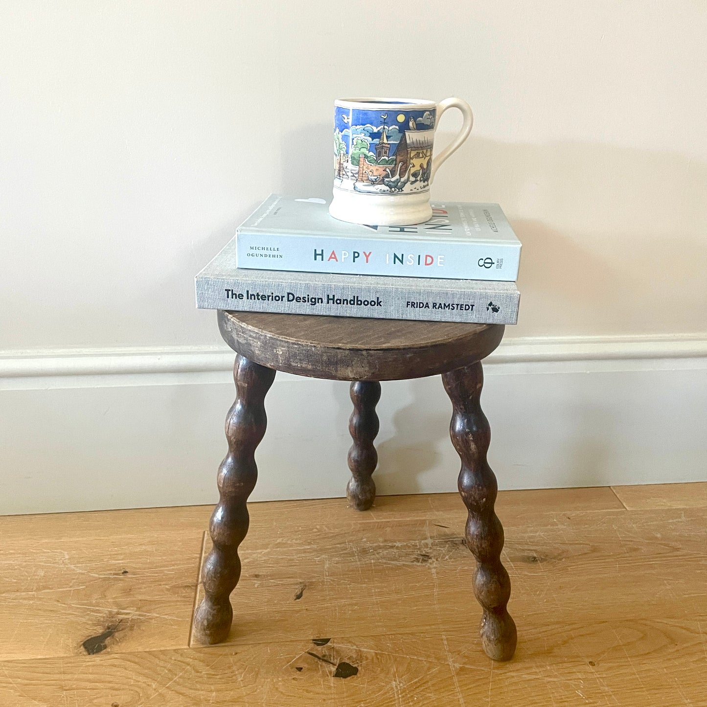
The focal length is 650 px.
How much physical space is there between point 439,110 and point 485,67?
174 millimetres

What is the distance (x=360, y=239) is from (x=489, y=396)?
0.41 meters

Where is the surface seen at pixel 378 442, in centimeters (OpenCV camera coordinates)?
(4, 13, 93)

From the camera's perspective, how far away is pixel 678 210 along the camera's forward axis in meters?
0.84

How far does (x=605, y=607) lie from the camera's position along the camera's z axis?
2.47ft

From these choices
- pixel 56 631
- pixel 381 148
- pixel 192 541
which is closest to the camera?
pixel 381 148

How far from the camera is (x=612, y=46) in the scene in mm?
752

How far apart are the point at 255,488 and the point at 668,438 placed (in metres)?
0.61

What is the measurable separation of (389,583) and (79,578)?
0.38m

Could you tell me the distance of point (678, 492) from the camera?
961 mm

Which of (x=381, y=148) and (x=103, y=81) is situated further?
(x=103, y=81)

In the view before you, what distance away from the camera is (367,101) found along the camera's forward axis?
648 mm

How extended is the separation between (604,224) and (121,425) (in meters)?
0.69

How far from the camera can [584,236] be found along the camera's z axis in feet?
2.75

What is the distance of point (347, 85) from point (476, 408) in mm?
402

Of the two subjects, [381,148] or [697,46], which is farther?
[697,46]

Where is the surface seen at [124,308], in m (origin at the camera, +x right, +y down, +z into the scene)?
(-0.29, -0.06, 0.83)

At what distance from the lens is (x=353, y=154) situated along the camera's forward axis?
606 millimetres

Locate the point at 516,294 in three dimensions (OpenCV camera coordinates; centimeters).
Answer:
(14, -5, 55)

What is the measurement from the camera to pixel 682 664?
26.8 inches

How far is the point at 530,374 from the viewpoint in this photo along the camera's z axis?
2.94 ft

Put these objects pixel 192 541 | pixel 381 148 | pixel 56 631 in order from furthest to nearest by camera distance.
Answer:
pixel 192 541 → pixel 56 631 → pixel 381 148
